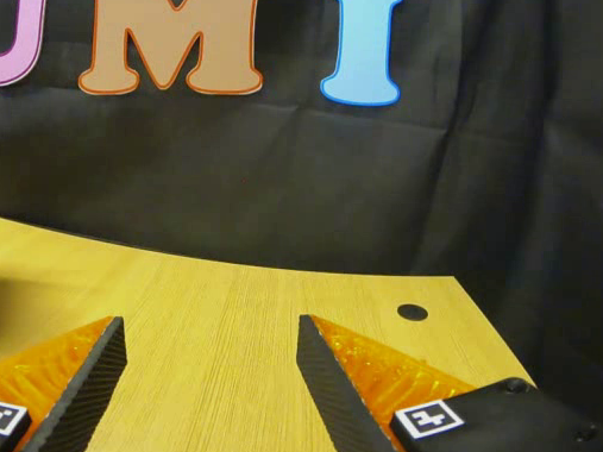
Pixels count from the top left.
**Pixel (203, 316) or pixel (335, 49), farther from camera?
(a) pixel (335, 49)
(b) pixel (203, 316)**
a

**Is pixel (203, 77) or pixel (492, 236) the nearer one?
(a) pixel (203, 77)
(b) pixel (492, 236)**
a

**How far away does pixel (263, 192) sit from the point where this was shot?
(a) 214 millimeters
(b) 720 millimeters
(c) 116 millimeters
(d) 392 millimeters**
b

**Who is nearer to the camera, pixel (504, 234) or pixel (315, 117)?
(a) pixel (504, 234)
(b) pixel (315, 117)**
b

